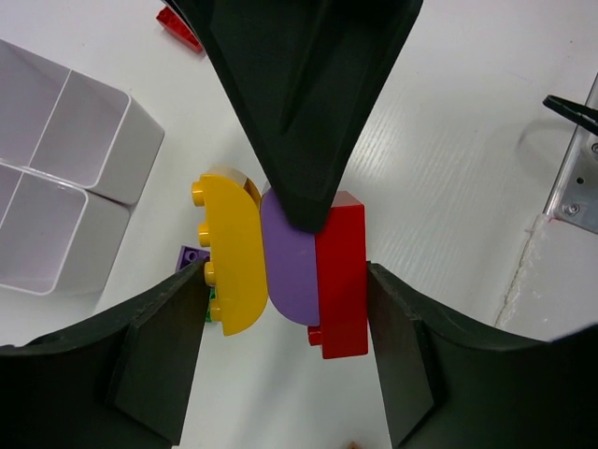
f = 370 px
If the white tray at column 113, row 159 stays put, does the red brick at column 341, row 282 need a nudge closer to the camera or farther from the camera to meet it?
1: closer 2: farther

2: farther

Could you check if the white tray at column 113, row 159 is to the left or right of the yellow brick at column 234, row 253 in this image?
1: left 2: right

1: left

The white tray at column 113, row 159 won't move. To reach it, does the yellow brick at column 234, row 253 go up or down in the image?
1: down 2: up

2: up

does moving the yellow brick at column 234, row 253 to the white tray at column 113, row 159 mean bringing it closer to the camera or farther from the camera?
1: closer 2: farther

2: farther

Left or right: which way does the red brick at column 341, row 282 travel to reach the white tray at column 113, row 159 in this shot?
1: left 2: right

1: left

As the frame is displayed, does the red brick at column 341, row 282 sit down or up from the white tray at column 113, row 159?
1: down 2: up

1: down

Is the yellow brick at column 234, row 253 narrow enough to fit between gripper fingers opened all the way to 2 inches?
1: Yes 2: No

1: Yes

